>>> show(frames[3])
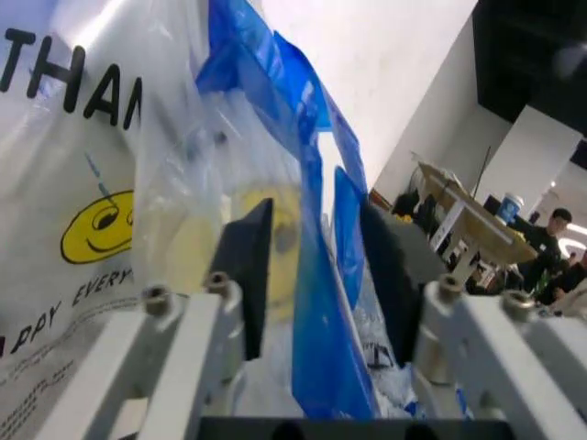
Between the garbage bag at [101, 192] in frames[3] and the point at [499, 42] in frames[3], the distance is 5.71 m.
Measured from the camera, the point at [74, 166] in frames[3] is 0.19 m away.
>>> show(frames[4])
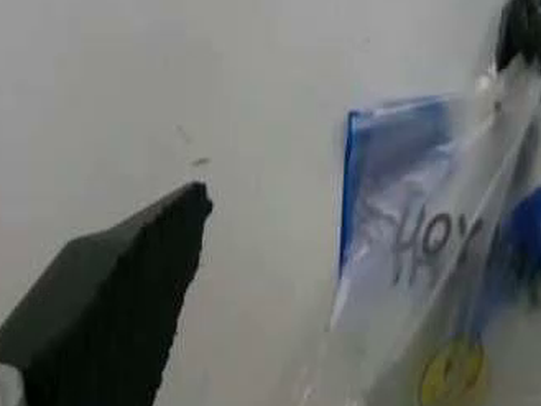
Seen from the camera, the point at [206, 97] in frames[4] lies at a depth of 0.42 m.
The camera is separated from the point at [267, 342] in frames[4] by 0.46 m.
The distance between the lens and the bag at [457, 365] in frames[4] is 0.45 m.
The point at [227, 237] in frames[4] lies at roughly 0.44 m from the camera.
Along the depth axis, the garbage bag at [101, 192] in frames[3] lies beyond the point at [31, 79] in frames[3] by 0.06 m.
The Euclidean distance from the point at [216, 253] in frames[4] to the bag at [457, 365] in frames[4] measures 0.22 m.
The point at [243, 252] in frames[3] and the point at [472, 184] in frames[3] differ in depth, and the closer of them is the point at [243, 252] in frames[3].
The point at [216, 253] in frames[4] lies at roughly 0.44 m from the camera.
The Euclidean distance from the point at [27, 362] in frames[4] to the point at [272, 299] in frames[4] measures 0.38 m.
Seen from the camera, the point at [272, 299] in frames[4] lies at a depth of 0.46 m.
